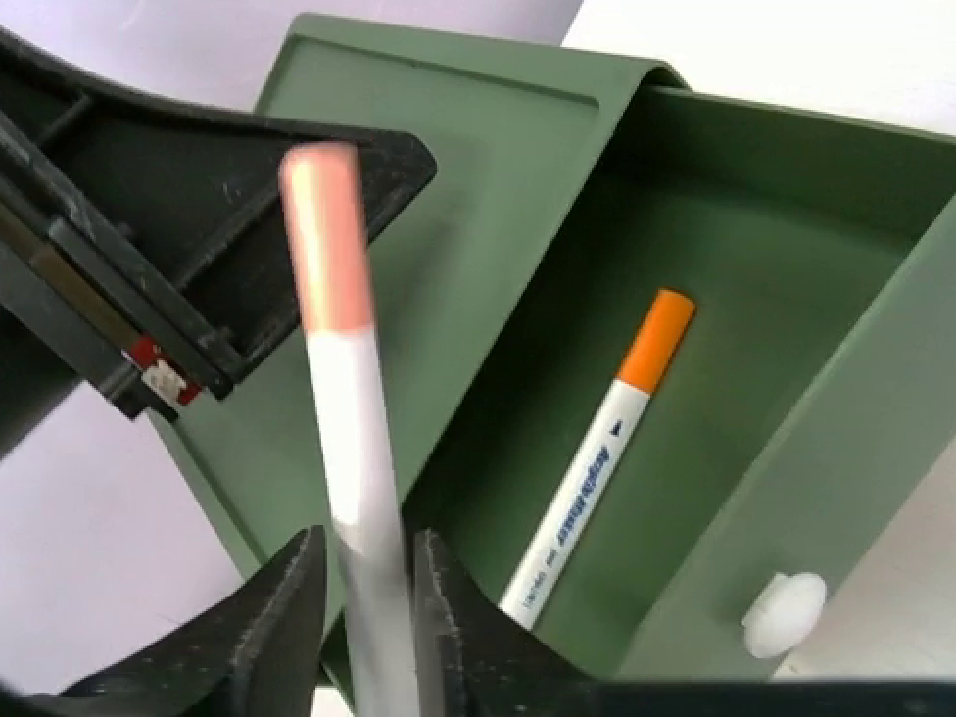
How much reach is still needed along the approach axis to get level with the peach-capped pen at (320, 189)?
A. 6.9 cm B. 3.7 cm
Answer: B.
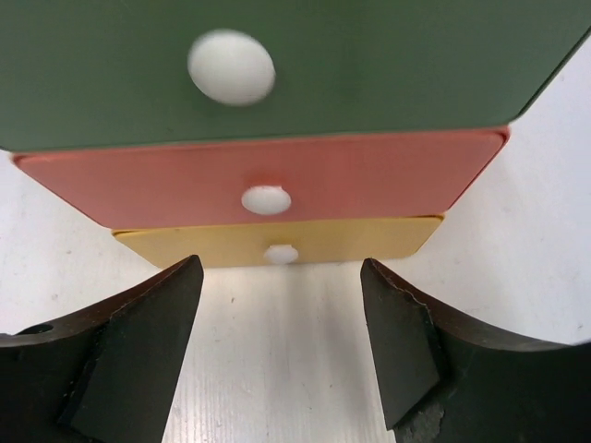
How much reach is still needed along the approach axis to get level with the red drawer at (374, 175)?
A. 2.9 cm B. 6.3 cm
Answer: A.
